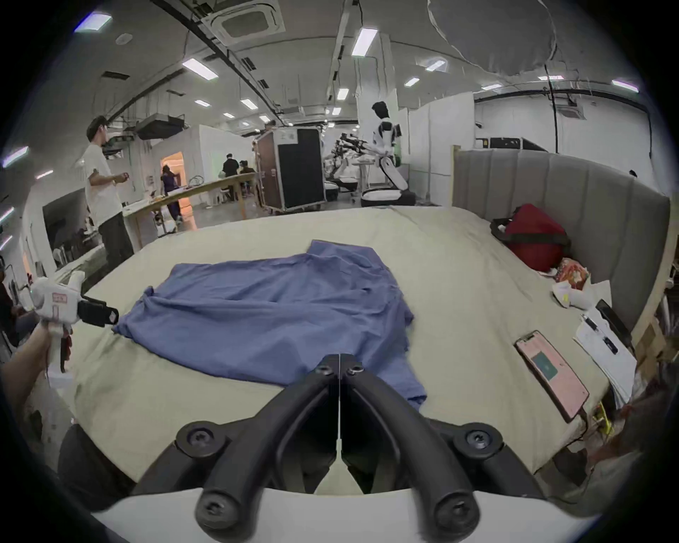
closer to viewer the spot at pixel column 432, row 182 vs the spot at pixel column 254, row 319: spot at pixel column 254, row 319
distance camera to the spot at pixel column 460, row 142 (cm): 194
measured depth of the spot at pixel column 369, row 337 (cm): 25
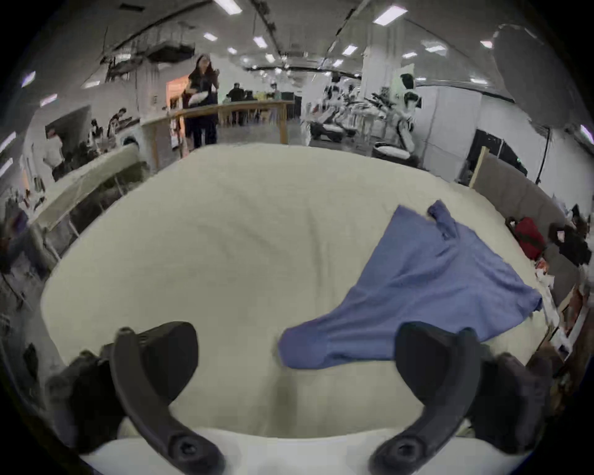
closer to viewer the spot at pixel column 391, row 149 vs the spot at pixel column 370, row 121: spot at pixel column 391, row 149
distance camera to the spot at pixel column 201, row 288 (cm): 23
measured depth of the spot at pixel column 291, row 263 (cm): 27
